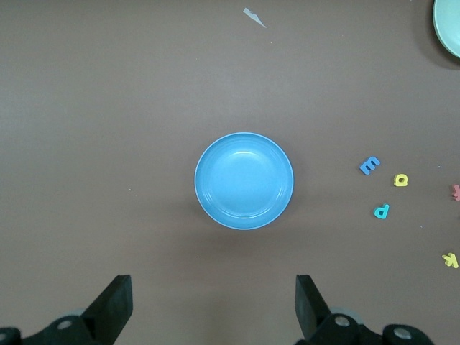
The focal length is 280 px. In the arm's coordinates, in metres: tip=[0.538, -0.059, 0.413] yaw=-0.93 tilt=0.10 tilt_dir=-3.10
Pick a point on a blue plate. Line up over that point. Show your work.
Blue plate: pixel (244, 181)
Spot straight below the gripper: (238, 172)
Gap right in the picture ≈ 0.013 m
Gap up in the picture ≈ -0.018 m
Picture right, in the arm's axes = (cos(yaw), sin(yaw)) = (cos(-0.93), sin(-0.93)) = (0.598, -0.802)
Picture up, in the arm's axes = (-sin(yaw), cos(yaw)) = (0.802, 0.598)
Move = gap right · picture right + gap up · picture up = 0.013 · (0.598, -0.802) + (-0.018) · (0.802, 0.598) = (-0.007, -0.021) m
Target = tip + move = (0.538, -0.059) + (-0.007, -0.021) = (0.531, -0.080) m
Distance to move = √((-0.007)² + (-0.021)²) = 0.022 m
Lined up already (within 0.02 m)? 0.022 ≥ 0.02, so no
